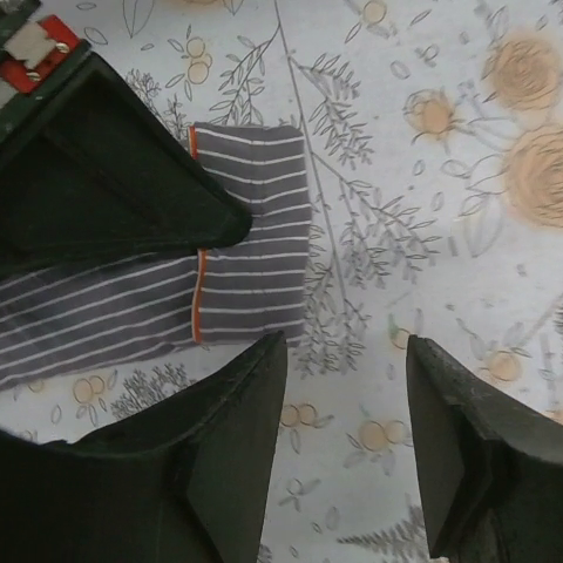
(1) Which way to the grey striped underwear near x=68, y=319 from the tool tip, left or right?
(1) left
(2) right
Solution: 1
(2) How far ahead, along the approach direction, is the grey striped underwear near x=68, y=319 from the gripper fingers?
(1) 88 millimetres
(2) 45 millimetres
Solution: 2
